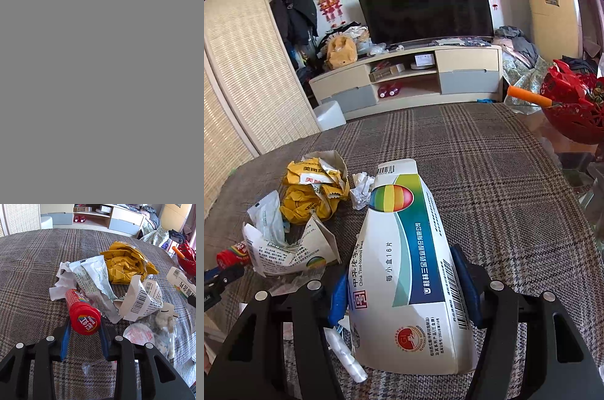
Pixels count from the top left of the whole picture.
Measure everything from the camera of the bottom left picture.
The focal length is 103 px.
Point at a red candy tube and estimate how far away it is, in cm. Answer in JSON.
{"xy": [83, 309], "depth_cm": 9.7}
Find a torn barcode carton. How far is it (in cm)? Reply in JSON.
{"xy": [140, 299], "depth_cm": 11.8}
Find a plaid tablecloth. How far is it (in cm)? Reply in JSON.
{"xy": [18, 285], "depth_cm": 19.5}
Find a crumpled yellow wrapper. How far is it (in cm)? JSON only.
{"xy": [126, 263], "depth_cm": 18.7}
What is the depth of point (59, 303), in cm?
18.2
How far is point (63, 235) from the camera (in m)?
0.333
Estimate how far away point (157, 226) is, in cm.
110.5
